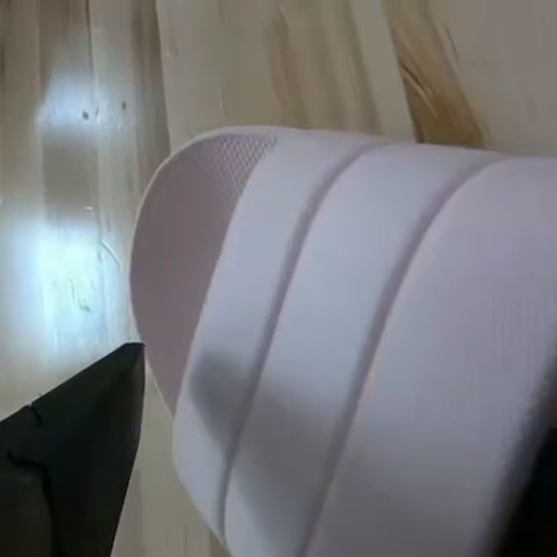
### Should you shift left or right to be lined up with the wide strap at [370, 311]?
From what I can see, right.

